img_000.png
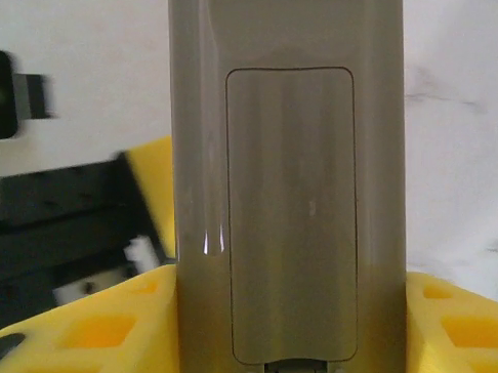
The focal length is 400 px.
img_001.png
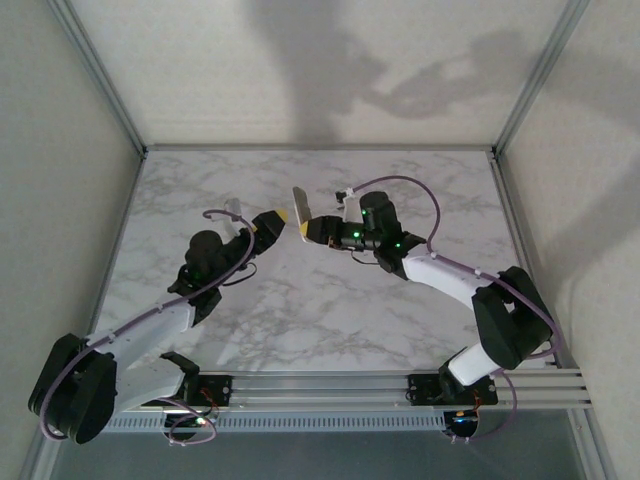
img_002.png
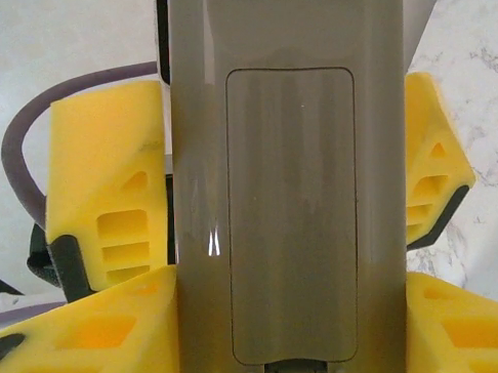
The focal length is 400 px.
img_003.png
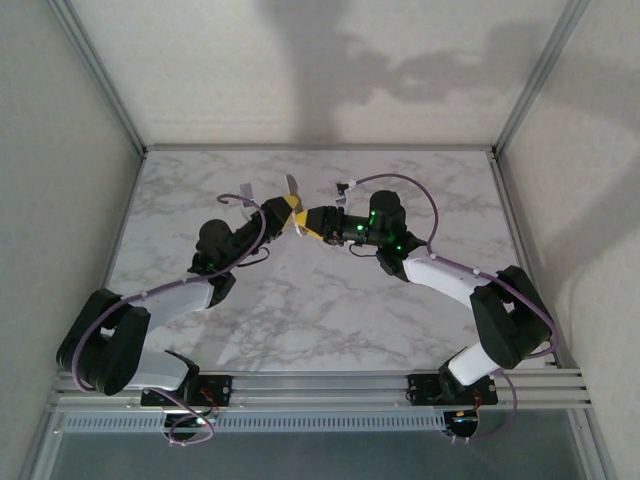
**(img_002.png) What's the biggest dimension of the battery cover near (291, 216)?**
5.7 centimeters

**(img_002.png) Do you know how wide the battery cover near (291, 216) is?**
2.5 centimeters

